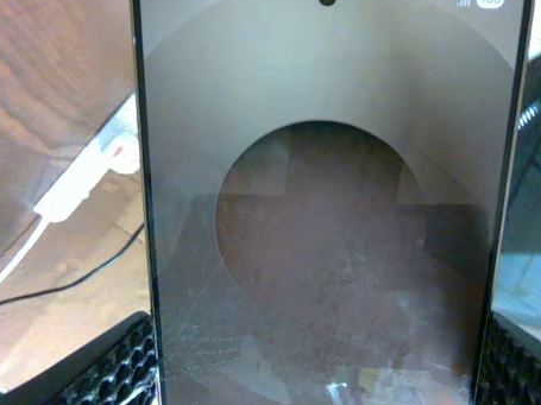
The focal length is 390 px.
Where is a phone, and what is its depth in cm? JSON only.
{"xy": [328, 94], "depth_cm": 7.9}
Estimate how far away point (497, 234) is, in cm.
8.5
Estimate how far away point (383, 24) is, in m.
0.076
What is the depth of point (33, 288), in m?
0.711
